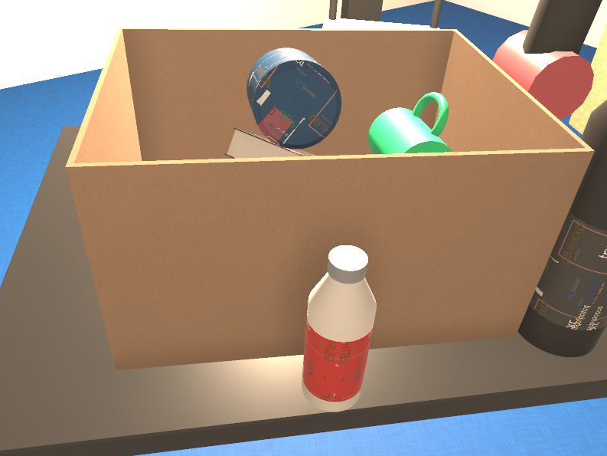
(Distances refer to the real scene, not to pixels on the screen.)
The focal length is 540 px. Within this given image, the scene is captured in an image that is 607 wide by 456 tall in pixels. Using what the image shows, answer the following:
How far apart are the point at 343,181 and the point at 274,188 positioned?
53 millimetres

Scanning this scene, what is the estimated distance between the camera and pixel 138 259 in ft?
1.415

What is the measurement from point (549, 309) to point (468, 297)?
8.3cm

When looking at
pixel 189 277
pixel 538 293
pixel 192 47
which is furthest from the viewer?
pixel 192 47

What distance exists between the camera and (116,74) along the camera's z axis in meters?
0.557

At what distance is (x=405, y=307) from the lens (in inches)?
20.18

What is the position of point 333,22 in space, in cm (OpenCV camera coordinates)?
(11.1, -75.9, 201.1)

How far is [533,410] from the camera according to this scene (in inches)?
49.56

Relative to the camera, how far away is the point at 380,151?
0.616m

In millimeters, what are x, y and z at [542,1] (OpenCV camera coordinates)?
(280, -266, 638)

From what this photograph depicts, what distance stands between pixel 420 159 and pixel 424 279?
0.422ft

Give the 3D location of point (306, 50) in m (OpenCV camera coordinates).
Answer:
(0.004, -0.212, 0.650)

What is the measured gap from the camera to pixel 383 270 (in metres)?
0.479

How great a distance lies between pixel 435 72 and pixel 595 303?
0.344 m

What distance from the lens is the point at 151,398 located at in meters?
0.485

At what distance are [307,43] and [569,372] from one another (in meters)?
0.456

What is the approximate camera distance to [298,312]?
0.495m

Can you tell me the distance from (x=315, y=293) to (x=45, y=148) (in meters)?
1.964

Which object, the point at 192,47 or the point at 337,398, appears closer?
the point at 337,398

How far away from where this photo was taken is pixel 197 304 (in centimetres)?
47.1

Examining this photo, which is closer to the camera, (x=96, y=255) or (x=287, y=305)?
(x=96, y=255)

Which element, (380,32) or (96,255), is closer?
(96,255)

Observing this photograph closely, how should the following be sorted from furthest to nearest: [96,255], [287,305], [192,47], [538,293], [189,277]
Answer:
[192,47] > [538,293] > [287,305] > [189,277] > [96,255]
